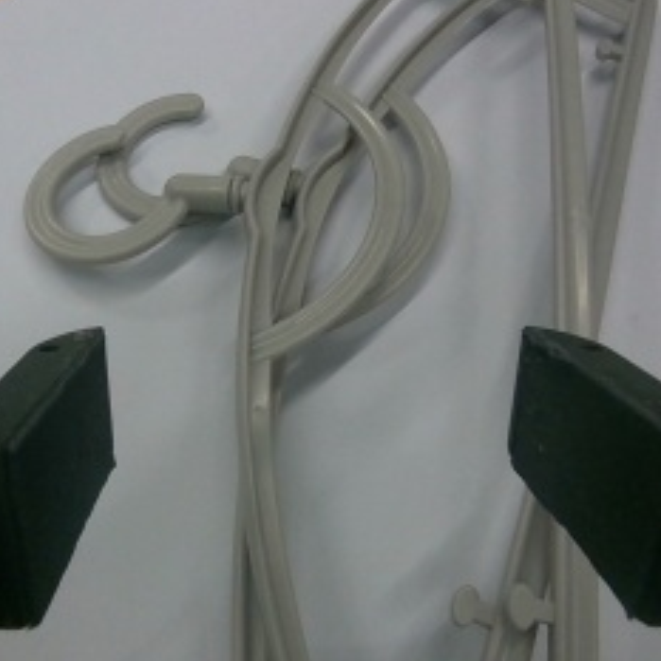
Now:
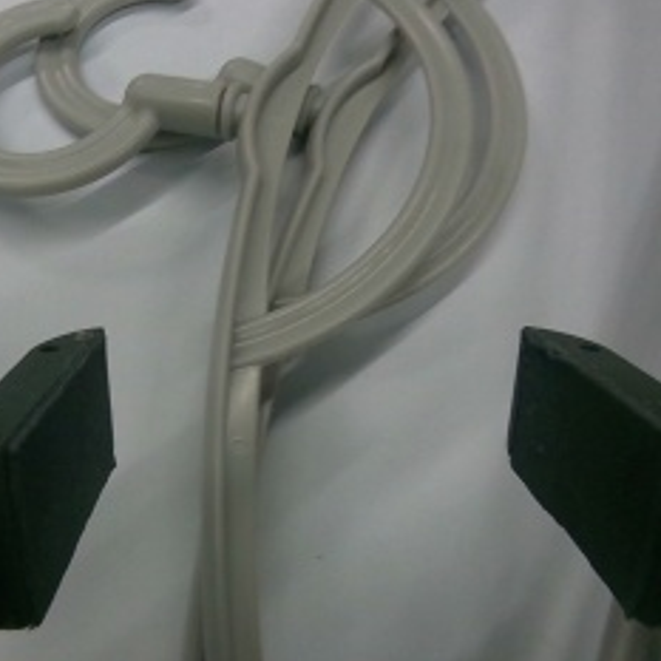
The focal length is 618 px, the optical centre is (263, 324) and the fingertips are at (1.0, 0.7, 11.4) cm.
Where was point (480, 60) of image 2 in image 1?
[414, 140]
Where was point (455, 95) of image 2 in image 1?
[391, 168]
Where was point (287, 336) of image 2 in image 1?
[289, 337]
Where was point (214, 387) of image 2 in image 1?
[239, 380]
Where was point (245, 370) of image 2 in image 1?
[260, 364]
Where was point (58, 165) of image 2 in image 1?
[119, 242]
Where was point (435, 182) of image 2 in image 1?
[381, 228]
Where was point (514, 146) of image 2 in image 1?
[441, 199]
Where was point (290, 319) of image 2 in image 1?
[290, 325]
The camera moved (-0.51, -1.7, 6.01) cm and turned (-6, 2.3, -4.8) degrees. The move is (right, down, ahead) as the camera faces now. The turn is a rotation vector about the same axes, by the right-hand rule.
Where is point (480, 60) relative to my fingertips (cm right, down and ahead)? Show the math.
Match in image 1: (414, 140)
Lens distortion: small
Corrected for the turn = (414, 140) rotated by (6, -2.3, 4.8) degrees = (411, 82)
Disparity in x = 411 - 480 = -69 px
Pixels from centre = 411 - 263 = 148 px
Depth = (focal length * move right - pixels from centre * move ahead) / disparity = (618 * (-0.51) - 148 * 6.01) / (-69) = (-315.18 - 889.48) / (-69) = -1204.66 / (-69) = 17.5 cm
Right of the camera = (x - centre x) * depth / focal length = (480 - 263) * 17.5 / 618 = 6.1 cm
Down from the camera = (y - centre y) * depth / focal length = (60 - 324) * 17.5 / 618 = -7.5 cm
Offset = (right, down, depth) - fingertips = (6.1, -7.5, 17.5) - (1.0, 0.7, 11.4) = (5.1, -8.2, 6.1) cm
Would closing now pinch that exact spot? no
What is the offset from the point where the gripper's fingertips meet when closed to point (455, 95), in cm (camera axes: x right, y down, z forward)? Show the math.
Match in image 1: (391, 168)
Lens distortion: small
Corrected for the turn = (391, 168) rotated by (6, -2.3, 4.8) degrees = (385, 109)
Disparity in x = 385 - 455 = -70 px
Pixels from centre = 385 - 263 = 122 px
Depth = (focal length * move right - pixels from centre * move ahead) / disparity = (618 * (-0.51) - 122 * 6.01) / (-70) = (-315.18 - 733.22) / (-70) = -1048.4 / (-70) = 15.0 cm
Right of the camera = (x - centre x) * depth / focal length = (455 - 263) * 15.0 / 618 = 4.7 cm
Down from the camera = (y - centre y) * depth / focal length = (95 - 324) * 15.0 / 618 = -5.6 cm
Offset = (right, down, depth) - fingertips = (4.7, -5.6, 15.0) - (1.0, 0.7, 11.4) = (3.7, -6.3, 3.6) cm
Would closing now pinch that exact spot? no
